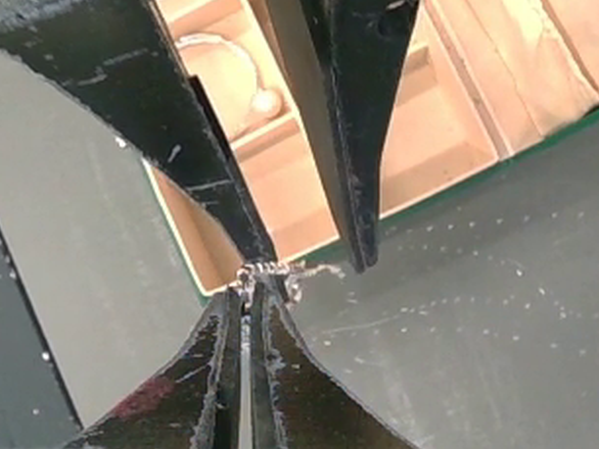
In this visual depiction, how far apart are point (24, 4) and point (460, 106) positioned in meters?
0.324

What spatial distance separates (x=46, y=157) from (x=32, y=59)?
381 millimetres

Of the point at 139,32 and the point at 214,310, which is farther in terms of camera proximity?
the point at 214,310

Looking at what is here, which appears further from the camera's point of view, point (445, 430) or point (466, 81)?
point (445, 430)

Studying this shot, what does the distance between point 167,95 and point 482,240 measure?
13.37 inches

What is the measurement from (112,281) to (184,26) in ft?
0.513

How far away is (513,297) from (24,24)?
38.4 cm

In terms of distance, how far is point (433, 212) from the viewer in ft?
1.453

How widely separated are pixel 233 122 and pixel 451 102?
0.410 feet

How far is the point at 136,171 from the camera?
45.8 centimetres

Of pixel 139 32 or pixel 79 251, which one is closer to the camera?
pixel 139 32

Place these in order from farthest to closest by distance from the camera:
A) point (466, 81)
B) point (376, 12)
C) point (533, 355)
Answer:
point (533, 355)
point (466, 81)
point (376, 12)

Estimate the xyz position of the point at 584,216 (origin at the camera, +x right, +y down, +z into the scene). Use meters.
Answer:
(0.160, -0.005, 0.436)

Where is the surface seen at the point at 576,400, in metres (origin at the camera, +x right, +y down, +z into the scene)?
(0.153, 0.098, 0.433)

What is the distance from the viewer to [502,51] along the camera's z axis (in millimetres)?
383

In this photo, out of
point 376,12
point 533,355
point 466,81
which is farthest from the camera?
point 533,355

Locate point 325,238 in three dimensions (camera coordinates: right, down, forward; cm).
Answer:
(1.5, 0.8, 44.2)

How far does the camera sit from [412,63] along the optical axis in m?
0.431

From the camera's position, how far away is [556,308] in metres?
0.436

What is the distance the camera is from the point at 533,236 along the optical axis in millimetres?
438

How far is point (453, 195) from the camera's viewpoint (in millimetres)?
418

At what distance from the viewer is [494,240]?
44.0 centimetres

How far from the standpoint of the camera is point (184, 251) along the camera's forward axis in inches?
15.32
